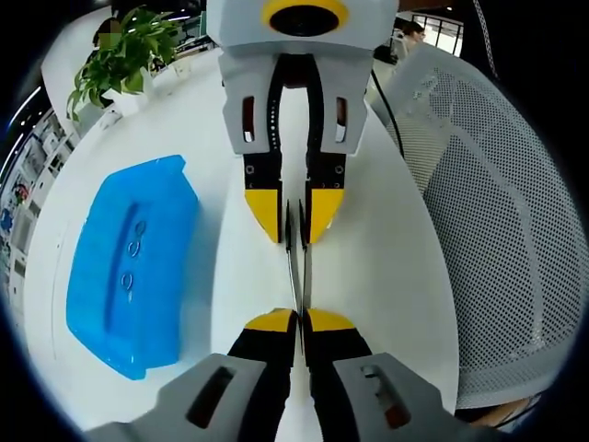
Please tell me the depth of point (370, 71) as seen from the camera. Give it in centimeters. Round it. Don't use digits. Eight centimetres
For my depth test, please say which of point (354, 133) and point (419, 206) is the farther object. Point (419, 206)
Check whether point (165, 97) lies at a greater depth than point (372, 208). Yes
